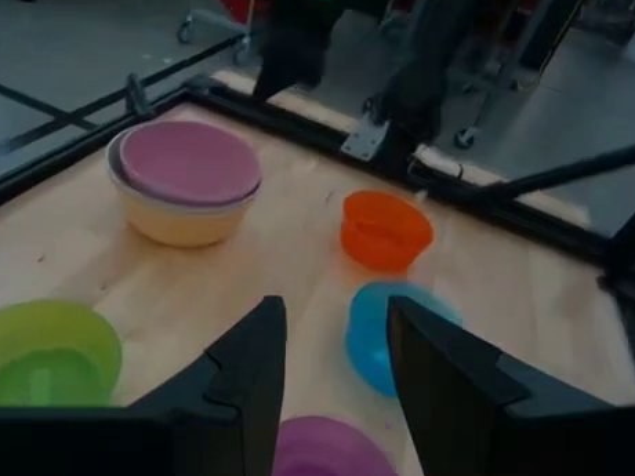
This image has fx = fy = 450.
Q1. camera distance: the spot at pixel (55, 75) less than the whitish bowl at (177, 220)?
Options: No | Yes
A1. No

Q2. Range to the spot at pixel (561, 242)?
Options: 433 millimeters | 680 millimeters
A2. 680 millimeters

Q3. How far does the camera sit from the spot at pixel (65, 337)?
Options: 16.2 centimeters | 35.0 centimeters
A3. 35.0 centimeters

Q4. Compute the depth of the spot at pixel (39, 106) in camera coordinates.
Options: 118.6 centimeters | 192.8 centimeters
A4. 192.8 centimeters

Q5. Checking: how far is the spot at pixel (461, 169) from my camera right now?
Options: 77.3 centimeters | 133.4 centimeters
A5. 77.3 centimeters

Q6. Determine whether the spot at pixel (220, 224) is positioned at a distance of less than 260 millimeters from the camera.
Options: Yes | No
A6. No

